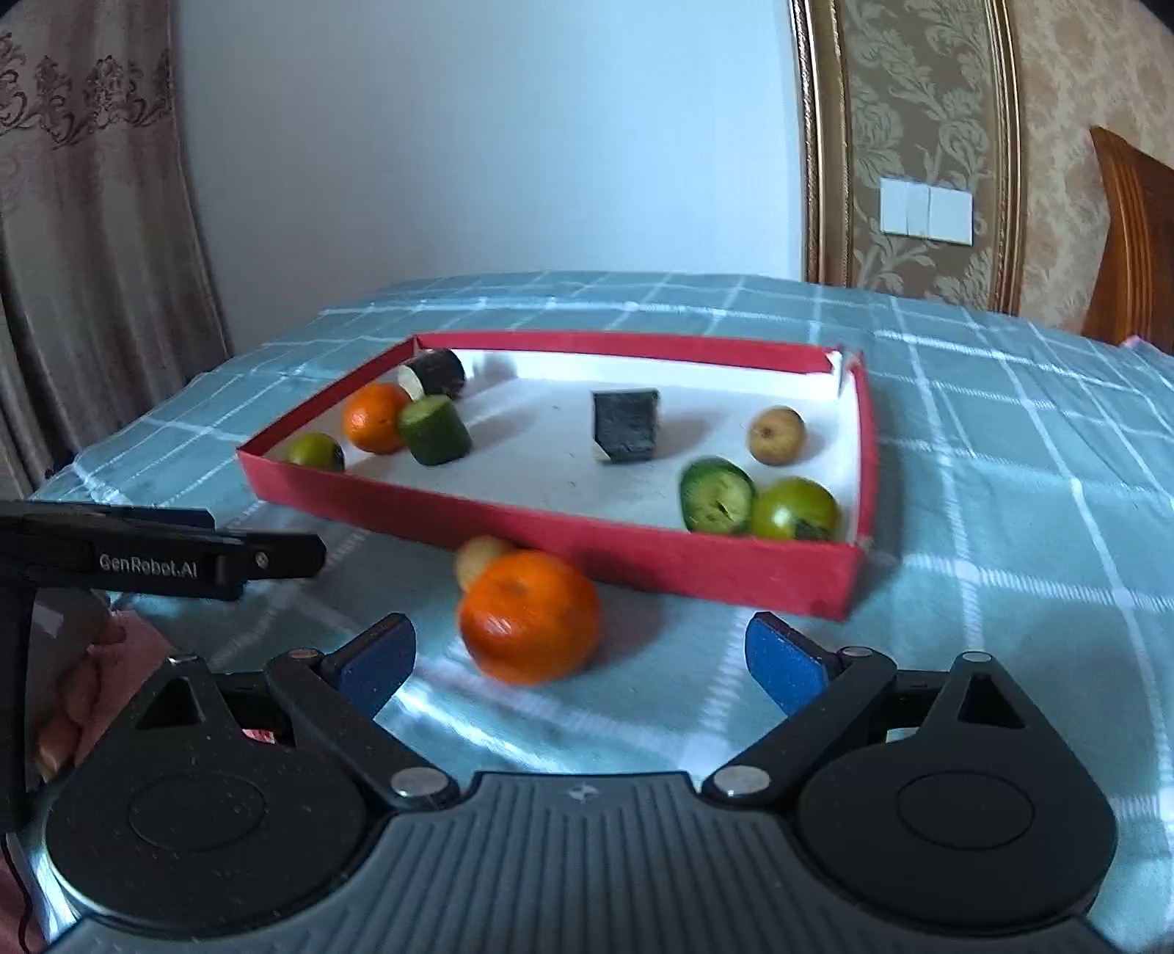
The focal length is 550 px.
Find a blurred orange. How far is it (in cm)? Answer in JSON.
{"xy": [529, 616], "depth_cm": 15.7}
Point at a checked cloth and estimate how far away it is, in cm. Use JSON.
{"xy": [1028, 470], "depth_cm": 23.8}
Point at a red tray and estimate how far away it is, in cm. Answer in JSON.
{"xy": [660, 565], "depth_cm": 18.8}
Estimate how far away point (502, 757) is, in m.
0.15
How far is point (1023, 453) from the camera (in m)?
0.25
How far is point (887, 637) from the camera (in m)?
0.17
